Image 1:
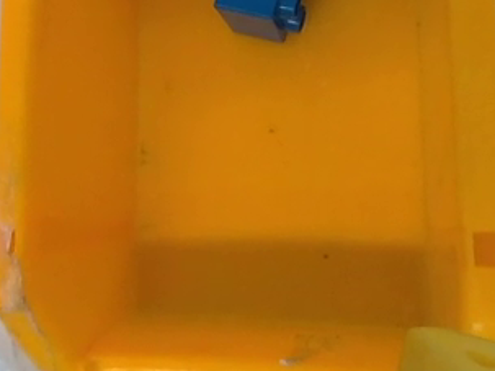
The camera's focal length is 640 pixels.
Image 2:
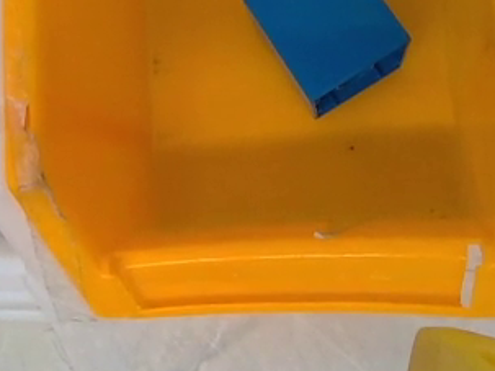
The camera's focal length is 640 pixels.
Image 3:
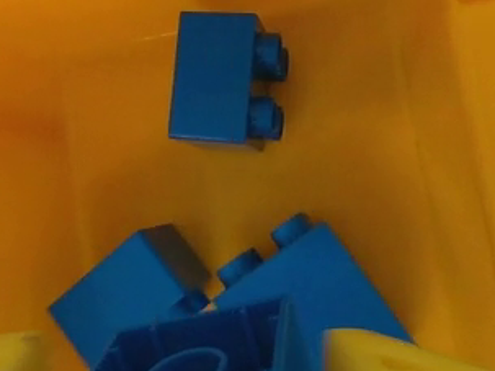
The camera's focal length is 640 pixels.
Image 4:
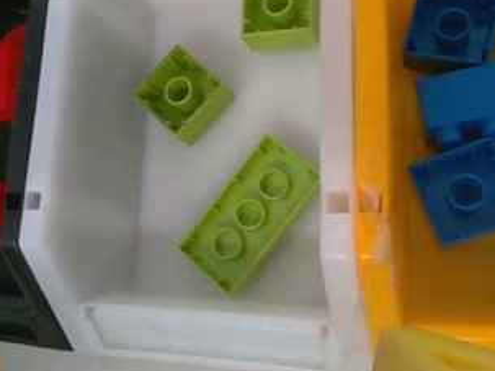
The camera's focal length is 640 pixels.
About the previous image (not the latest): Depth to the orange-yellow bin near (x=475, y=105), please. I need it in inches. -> 4.0
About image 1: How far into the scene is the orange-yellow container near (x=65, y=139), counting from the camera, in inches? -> 7.1
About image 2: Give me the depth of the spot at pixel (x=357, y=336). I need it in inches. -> 8.3
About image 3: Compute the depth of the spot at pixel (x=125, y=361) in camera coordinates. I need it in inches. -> 4.4
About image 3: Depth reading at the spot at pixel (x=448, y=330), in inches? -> 6.8
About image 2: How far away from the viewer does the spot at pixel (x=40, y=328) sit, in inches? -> 9.2
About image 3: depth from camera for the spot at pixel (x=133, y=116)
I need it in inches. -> 7.3
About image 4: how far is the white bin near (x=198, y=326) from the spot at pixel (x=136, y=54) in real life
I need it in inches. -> 5.2
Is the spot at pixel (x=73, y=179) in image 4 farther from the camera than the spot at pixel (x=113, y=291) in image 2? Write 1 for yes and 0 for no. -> 1
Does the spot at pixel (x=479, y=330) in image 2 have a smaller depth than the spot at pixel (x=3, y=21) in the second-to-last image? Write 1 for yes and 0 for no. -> 0
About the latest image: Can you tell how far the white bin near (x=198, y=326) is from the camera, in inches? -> 9.6
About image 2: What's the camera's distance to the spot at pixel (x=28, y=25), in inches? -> 5.9
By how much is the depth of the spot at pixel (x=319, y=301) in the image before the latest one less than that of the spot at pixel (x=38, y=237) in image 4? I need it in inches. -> 3.3
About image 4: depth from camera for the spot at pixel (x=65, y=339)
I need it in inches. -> 10.5
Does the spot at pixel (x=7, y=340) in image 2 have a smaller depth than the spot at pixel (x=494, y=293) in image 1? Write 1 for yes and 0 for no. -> 0
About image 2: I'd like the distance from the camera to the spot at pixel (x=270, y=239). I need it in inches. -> 6.8
